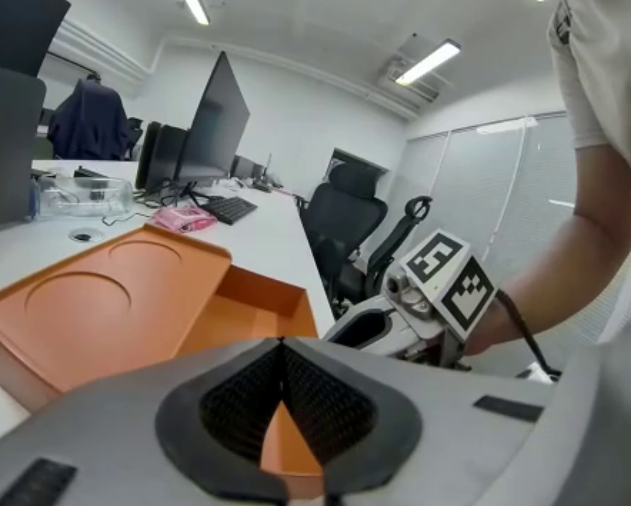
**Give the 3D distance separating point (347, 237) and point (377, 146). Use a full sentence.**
Point (347, 237) and point (377, 146) sit about 359.4 centimetres from each other.

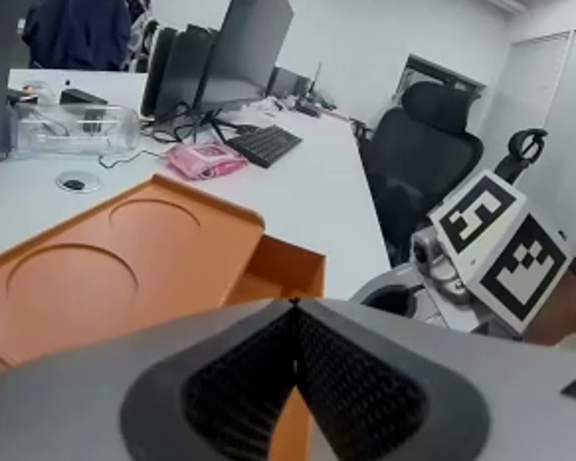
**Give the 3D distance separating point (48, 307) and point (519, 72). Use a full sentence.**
Point (48, 307) and point (519, 72) sit about 416.7 centimetres from each other.

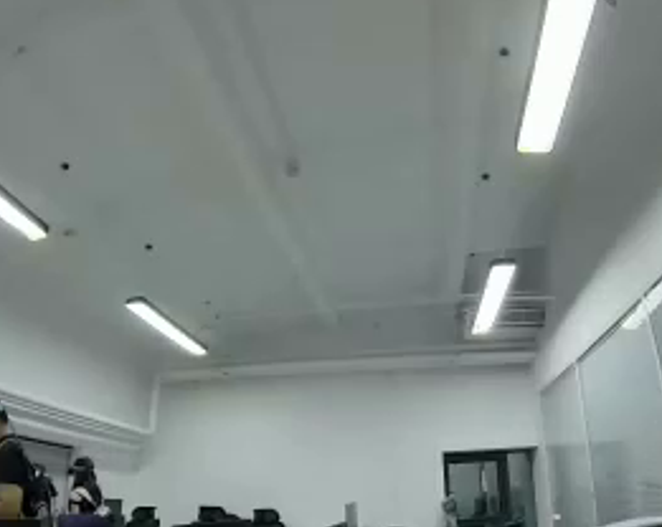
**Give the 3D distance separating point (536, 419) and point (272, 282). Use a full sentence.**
Point (536, 419) and point (272, 282) sit about 354.3 centimetres from each other.

